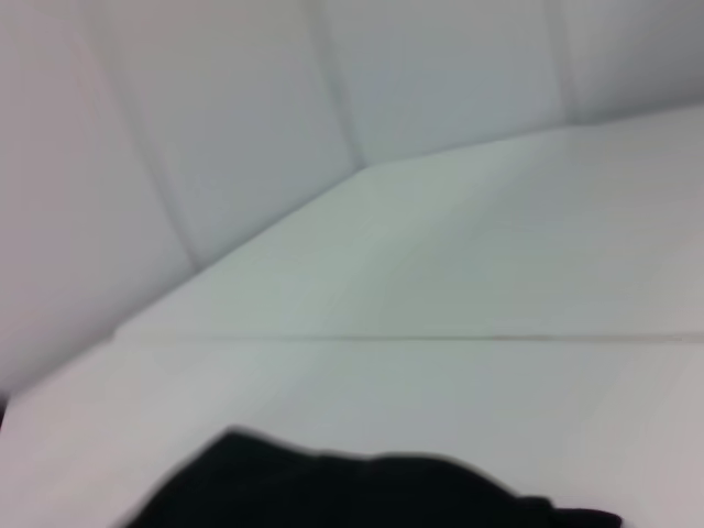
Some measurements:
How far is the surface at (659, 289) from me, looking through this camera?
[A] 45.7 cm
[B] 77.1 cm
A
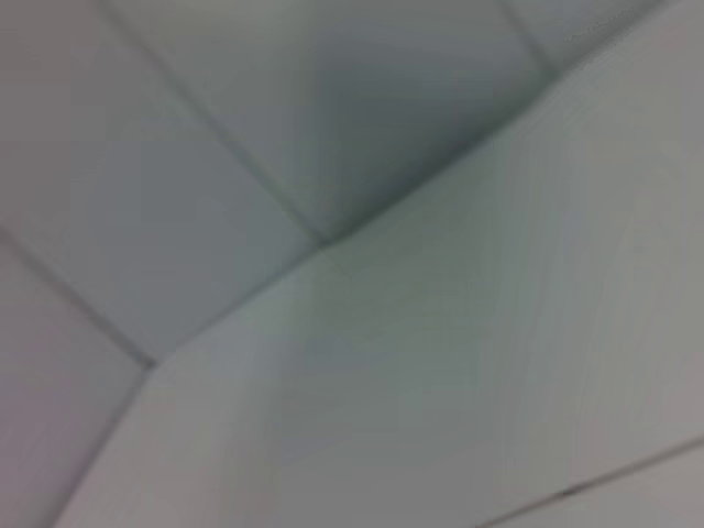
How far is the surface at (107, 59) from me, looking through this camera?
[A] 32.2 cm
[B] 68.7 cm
B
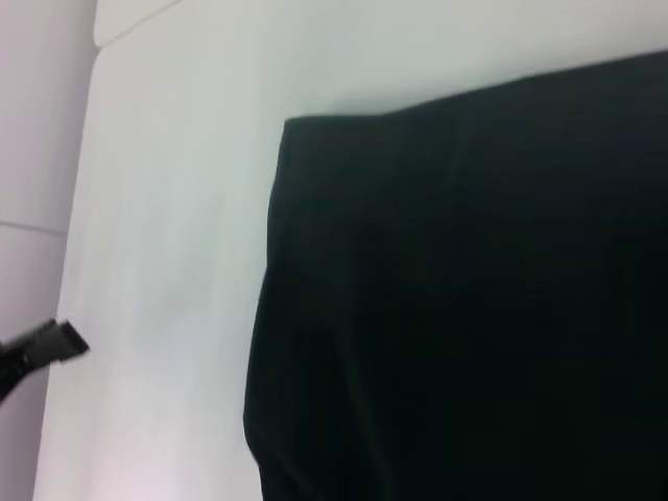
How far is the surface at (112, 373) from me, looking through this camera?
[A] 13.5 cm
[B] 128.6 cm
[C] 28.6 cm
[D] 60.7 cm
D
